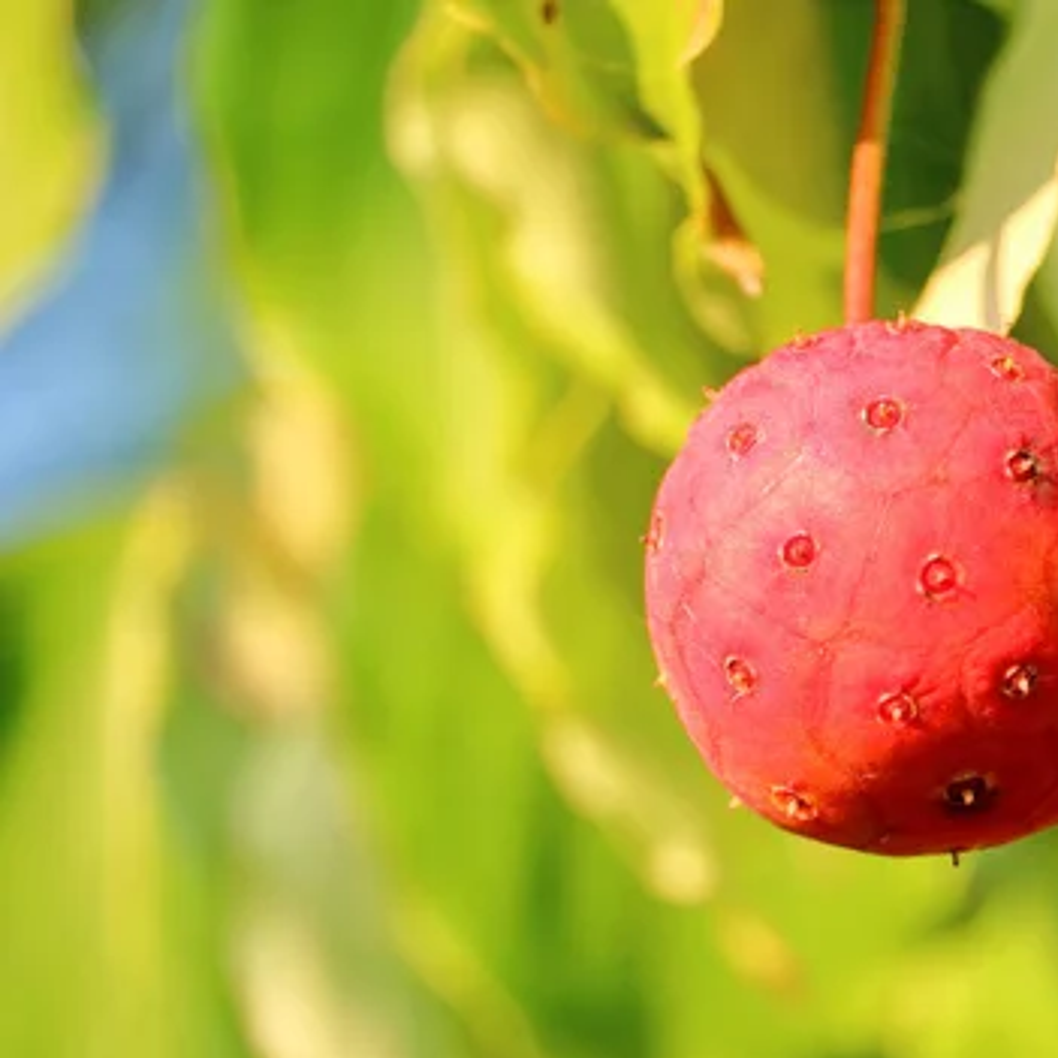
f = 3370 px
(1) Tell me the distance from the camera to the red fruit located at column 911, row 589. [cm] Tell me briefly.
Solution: Depth: 13.6 centimeters.
